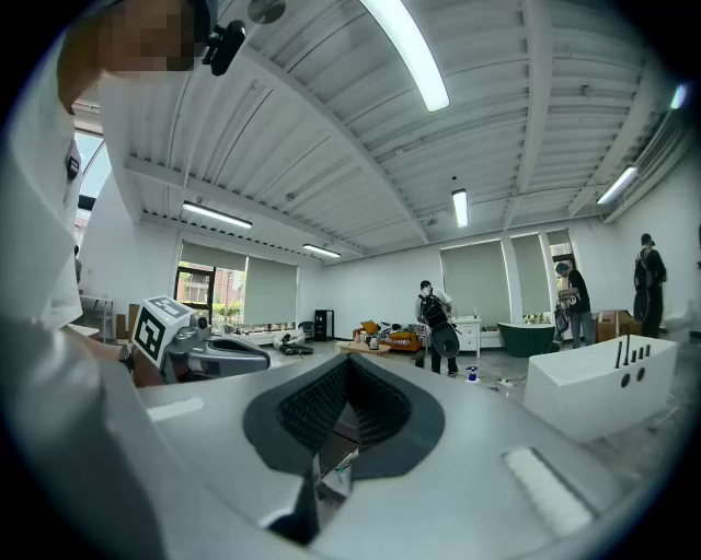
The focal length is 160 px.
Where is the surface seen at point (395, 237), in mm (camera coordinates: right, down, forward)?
(1191, -1033, 4278)

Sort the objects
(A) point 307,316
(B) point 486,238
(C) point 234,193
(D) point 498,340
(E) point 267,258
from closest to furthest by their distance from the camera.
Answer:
(C) point 234,193 < (D) point 498,340 < (B) point 486,238 < (E) point 267,258 < (A) point 307,316

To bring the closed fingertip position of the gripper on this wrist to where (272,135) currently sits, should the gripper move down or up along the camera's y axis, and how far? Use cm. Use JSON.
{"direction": "up", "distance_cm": 154.4}

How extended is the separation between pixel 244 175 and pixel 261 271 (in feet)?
10.725

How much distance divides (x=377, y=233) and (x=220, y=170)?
3384mm

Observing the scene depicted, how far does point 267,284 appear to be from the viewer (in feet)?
15.503

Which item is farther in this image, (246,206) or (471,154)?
(246,206)

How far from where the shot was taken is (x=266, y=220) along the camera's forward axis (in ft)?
9.291

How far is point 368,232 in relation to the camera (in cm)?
382.4

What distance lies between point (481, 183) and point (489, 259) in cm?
218.7

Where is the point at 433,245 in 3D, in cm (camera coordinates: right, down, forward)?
(221.9, -84.0, 418.5)

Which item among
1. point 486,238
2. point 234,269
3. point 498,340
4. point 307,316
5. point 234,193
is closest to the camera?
point 234,193

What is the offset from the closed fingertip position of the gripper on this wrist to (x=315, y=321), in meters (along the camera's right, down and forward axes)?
(-1.220, 1.499, 5.460)

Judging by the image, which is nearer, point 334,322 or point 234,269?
point 234,269

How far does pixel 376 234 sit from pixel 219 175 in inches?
135.00

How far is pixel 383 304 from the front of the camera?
4761mm

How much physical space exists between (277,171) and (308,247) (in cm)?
198.8

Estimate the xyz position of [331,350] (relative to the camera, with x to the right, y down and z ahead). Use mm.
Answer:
(-539, 2000, 4216)

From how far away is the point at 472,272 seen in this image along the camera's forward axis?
3568 mm

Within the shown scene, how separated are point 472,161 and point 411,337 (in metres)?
3.471

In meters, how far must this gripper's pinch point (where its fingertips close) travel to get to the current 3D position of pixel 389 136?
2.086

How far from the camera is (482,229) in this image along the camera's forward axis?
3.220m

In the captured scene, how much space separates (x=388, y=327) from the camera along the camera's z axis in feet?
13.637

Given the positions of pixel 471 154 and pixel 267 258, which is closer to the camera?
pixel 471 154

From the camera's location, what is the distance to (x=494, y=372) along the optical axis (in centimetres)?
192.7

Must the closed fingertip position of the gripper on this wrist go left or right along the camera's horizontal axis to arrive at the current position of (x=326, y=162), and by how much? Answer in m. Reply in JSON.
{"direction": "left", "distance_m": 0.295}

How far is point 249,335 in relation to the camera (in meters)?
3.949
